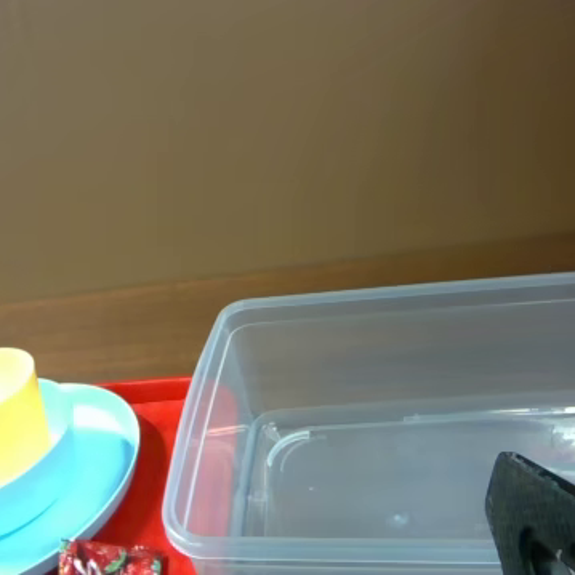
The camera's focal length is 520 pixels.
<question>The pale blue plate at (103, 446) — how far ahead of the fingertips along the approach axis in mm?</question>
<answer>217</answer>
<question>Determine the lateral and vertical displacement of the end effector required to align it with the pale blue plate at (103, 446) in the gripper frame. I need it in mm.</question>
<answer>98 left, 187 down</answer>
